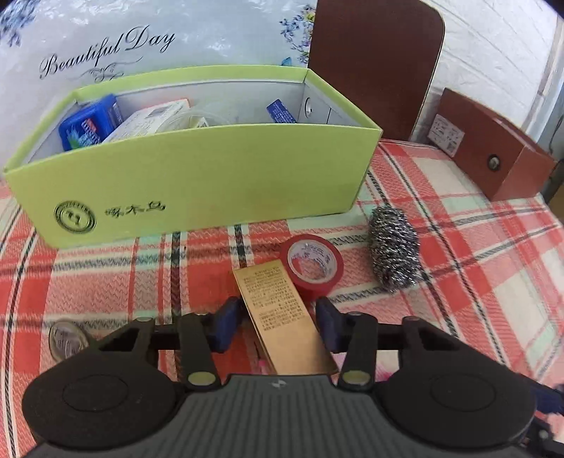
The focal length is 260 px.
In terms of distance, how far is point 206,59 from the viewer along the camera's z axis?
0.753 ft

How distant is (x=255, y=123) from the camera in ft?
0.963

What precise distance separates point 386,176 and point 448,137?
0.661 ft

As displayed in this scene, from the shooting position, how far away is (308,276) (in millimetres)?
174

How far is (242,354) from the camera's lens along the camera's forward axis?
0.146 meters

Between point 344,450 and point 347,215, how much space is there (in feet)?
0.705

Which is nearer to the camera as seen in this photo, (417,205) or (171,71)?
(171,71)

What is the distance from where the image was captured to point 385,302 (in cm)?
18.6

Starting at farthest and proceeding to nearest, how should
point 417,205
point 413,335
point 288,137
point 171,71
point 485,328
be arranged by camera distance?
point 417,205, point 171,71, point 485,328, point 288,137, point 413,335

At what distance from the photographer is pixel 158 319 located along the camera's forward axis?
150 mm

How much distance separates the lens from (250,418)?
0.157ft

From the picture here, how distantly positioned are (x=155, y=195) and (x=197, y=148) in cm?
4.6

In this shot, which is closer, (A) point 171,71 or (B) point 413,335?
(B) point 413,335

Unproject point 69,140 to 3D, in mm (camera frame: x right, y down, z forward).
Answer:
(-200, -95, 179)

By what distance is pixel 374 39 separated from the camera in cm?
24.7

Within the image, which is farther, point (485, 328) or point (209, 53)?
point (209, 53)

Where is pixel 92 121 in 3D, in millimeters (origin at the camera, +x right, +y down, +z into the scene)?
(-172, -108, 179)

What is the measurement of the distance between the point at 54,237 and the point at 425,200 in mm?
375

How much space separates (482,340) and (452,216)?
0.154 meters

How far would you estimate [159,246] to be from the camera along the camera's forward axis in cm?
18.6

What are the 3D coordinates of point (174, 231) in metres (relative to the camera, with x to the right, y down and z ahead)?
(-0.082, -0.005, 0.195)

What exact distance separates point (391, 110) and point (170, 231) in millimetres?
349

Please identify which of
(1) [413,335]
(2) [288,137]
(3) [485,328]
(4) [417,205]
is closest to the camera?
(1) [413,335]
